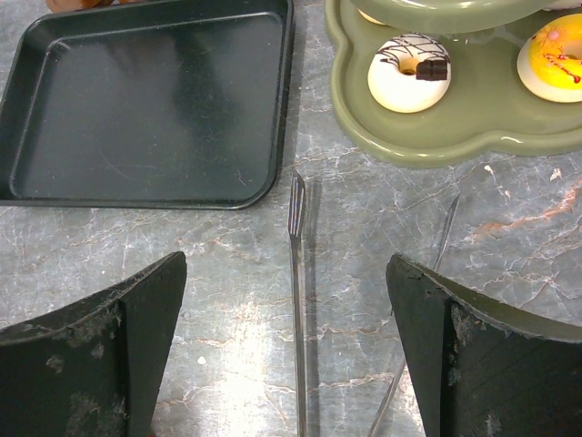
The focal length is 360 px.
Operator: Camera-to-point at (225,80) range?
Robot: ~37.3 centimeters
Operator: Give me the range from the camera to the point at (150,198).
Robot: ~35.9 centimeters
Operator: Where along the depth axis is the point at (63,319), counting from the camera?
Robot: ~8.3 centimeters
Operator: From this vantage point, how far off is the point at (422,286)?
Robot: ~11.2 centimeters
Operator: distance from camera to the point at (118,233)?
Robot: ~35.8 centimeters
